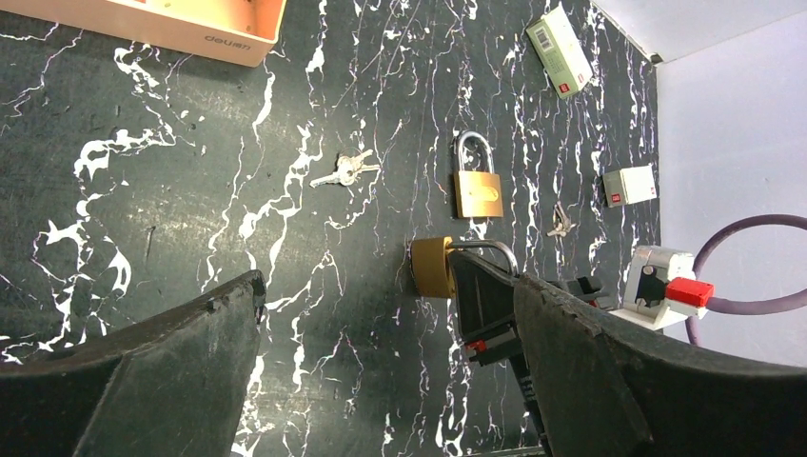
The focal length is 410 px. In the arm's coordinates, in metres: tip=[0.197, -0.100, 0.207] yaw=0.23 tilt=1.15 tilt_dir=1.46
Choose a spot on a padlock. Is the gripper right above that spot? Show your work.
Padlock: pixel (478, 185)
Going straight down, the gripper lands at: (232, 289)
Error right in the image ~ 0.248 m
Error up in the image ~ 0.117 m
Image right, in the arm's axes = (cos(yaw), sin(yaw)) = (cos(0.23), sin(0.23)) = (0.974, 0.228)
Image up, in the arm's axes = (-sin(yaw), cos(yaw)) = (-0.228, 0.974)
Move = error right * image right + error up * image up = 0.248 * (0.974, 0.228) + 0.117 * (-0.228, 0.974) = (0.215, 0.171) m
Target = tip + move = (0.197, -0.100) + (0.215, 0.171) = (0.412, 0.071) m
Distance to move = sqrt(0.215**2 + 0.171**2) = 0.275 m
Lined up (within 0.02 m)? 0.275 >= 0.02, so no
